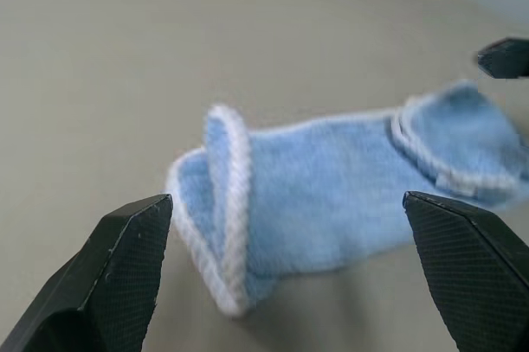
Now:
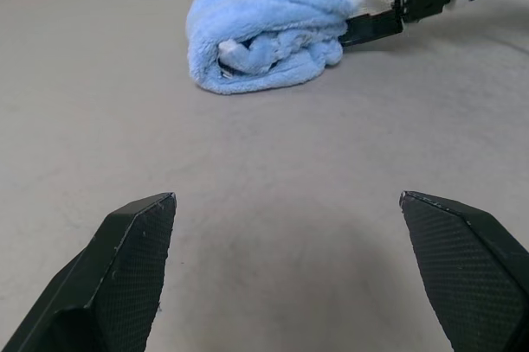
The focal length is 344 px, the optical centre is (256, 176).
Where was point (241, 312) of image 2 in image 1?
[313, 311]
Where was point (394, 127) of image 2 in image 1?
hidden
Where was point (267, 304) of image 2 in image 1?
[336, 313]
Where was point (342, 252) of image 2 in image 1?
[408, 295]
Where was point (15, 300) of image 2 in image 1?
hidden
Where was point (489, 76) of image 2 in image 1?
out of view
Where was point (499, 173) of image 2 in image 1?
out of view
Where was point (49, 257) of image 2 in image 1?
[146, 190]
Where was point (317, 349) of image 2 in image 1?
out of view
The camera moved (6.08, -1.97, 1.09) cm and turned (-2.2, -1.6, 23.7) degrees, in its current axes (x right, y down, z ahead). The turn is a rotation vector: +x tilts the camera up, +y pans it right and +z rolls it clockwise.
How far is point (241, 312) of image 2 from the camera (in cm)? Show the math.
Match in image 1: (313, 311)
Lens distortion: small
Corrected for the turn = (313, 311) rotated by (2.2, 1.6, -23.7) degrees = (369, 261)
Disparity in x = 369 - 241 = 128 px
Pixels from centre = 369 - 256 = 113 px
Depth = (focal length * move right - pixels from centre * move ahead) / disparity = (344 * 6.08 - 113 * 1.09) / 128 = (2091.52 - 123.17) / 128 = 1968.35 / 128 = 15.4 cm
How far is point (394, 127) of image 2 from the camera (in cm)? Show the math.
Match in image 1: hidden, so can't triangulate
Depth ~ 23.2 cm
